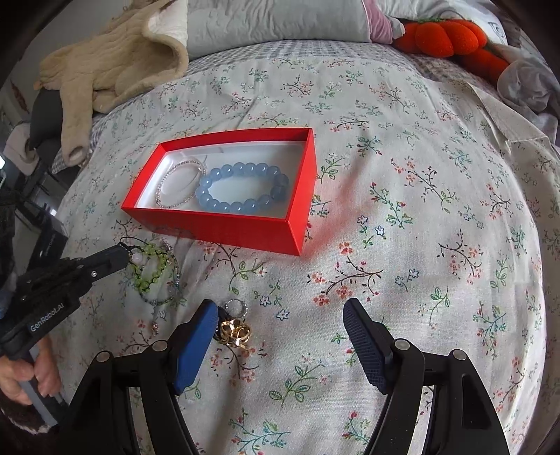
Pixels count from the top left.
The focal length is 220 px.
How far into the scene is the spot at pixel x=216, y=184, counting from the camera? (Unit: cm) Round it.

17 cm

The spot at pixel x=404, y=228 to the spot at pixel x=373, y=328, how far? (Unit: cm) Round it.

12 cm

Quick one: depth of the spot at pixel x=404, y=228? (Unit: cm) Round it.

17 cm

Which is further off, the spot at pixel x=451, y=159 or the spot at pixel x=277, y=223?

The spot at pixel x=451, y=159

